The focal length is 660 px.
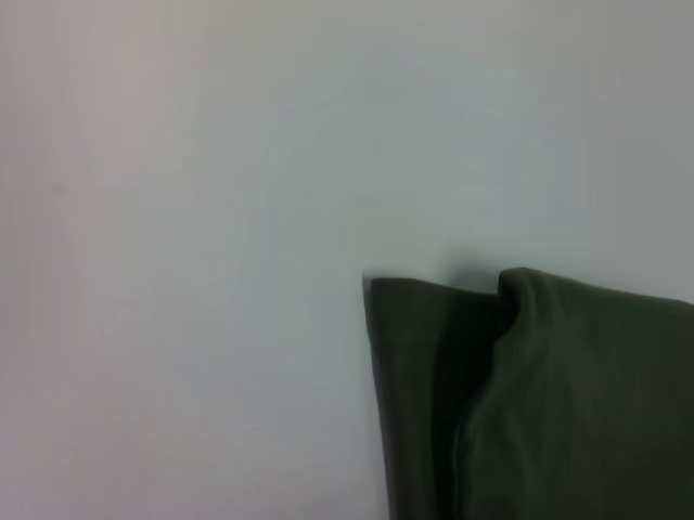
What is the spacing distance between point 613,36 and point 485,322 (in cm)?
18.3

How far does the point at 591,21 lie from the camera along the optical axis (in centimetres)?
32.6

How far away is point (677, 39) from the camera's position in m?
0.374

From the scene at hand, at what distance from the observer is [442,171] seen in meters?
0.251

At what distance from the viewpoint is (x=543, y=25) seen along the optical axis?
0.303m

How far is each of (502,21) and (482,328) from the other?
0.137m

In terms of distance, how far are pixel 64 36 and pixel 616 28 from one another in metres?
0.269

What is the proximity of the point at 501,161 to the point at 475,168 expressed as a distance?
16mm

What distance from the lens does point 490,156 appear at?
0.267m

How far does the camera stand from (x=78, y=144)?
0.188 meters

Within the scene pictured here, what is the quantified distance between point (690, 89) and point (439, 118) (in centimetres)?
19.9

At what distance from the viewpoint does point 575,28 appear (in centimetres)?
31.7

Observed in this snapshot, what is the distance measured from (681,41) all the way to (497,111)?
175 mm

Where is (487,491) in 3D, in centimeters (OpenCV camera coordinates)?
(5.0, 7.7, 22.6)

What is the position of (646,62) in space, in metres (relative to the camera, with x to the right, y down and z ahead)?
(0.161, -0.106, 0.350)

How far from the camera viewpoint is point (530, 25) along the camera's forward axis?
0.976 feet

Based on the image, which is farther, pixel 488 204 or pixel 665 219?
pixel 665 219

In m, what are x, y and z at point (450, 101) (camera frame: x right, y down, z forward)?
(0.044, -0.064, 0.260)

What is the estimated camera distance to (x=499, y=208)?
265 millimetres
